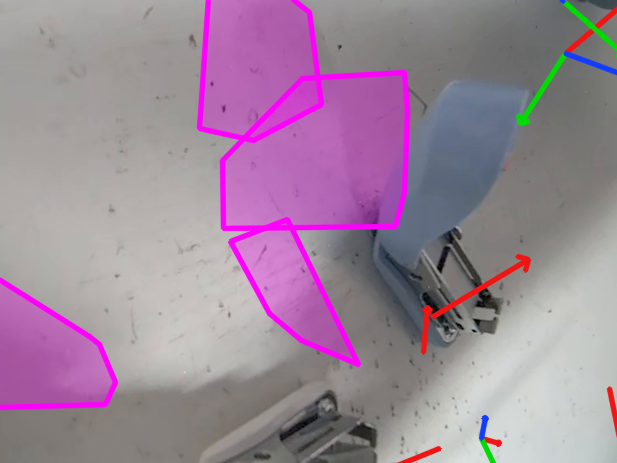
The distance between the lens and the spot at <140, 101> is 11.7 cm.
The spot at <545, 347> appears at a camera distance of 29.4 cm.
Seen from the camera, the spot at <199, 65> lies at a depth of 12.9 cm.
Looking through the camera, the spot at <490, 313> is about 20.6 cm away.
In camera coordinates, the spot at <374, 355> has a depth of 19.0 cm.
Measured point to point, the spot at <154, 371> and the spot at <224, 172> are 4.7 cm apart.
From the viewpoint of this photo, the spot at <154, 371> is 12.4 cm away.
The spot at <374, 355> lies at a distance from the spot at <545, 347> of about 13.7 cm.
